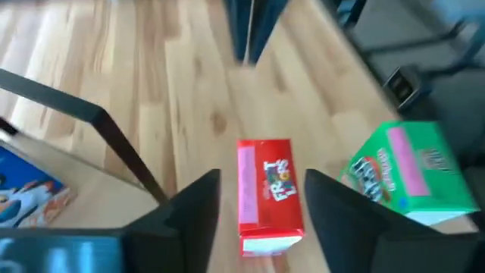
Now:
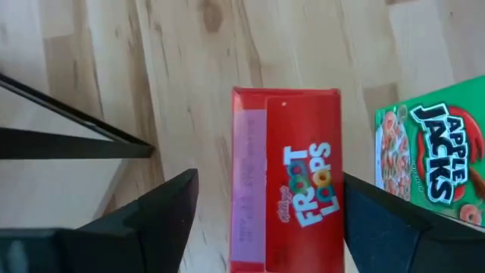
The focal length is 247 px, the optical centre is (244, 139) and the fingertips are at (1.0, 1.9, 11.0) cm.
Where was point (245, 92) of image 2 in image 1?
[243, 140]
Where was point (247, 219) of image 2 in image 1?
[247, 199]
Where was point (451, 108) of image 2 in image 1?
[365, 158]
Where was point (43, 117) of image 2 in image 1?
[105, 180]
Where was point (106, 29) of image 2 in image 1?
[149, 133]
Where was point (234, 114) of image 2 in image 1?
[239, 148]
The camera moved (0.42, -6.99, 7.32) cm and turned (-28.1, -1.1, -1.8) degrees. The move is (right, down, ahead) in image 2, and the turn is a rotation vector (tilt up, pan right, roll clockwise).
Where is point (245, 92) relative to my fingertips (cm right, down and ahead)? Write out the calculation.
Match in image 1: (243, 140)
Lens distortion: small
Corrected for the turn = (243, 140) rotated by (28.1, 1.1, 1.8) degrees = (250, 8)
Shift in y = 8 - 92 = -84 px
Pixels from centre = 8 - 139 = -131 px
Depth = (focal length * move down - pixels from centre * move ahead) / shift = (247 * (-6.99) - (-131) * 7.32) / (-84) = (-1726.53 - (-958.92)) / (-84) = -767.61 / (-84) = 9.1 cm
Right of the camera = (x - centre x) * depth / focal length = (245 - 244) * 9.1 / 247 = 0.0 cm
Down from the camera = (y - centre y) * depth / focal length = (92 - 139) * 9.1 / 247 = -1.7 cm
Offset = (right, down, depth) - fingertips = (0.0, -1.7, 9.1) - (1.0, 1.9, 11.0) = (-1.0, -3.6, -1.9) cm
Between the fingers? no
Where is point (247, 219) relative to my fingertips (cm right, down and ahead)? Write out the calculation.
Match in image 1: (247, 199)
Lens distortion: small
Corrected for the turn = (247, 199) rotated by (28.1, 1.1, 1.8) degrees = (252, 76)
Shift in y = 76 - 219 = -143 px
Pixels from centre = 76 - 139 = -63 px
Depth = (focal length * move down - pixels from centre * move ahead) / shift = (247 * (-6.99) - (-63) * 7.32) / (-143) = (-1726.53 - (-461.16)) / (-143) = -1265.37 / (-143) = 8.8 cm
Right of the camera = (x - centre x) * depth / focal length = (247 - 244) * 8.8 / 247 = 0.1 cm
Down from the camera = (y - centre y) * depth / focal length = (219 - 139) * 8.8 / 247 = 2.9 cm
Offset = (right, down, depth) - fingertips = (0.1, 2.9, 8.8) - (1.0, 1.9, 11.0) = (-0.9, 1.0, -2.2) cm
Between the fingers? yes
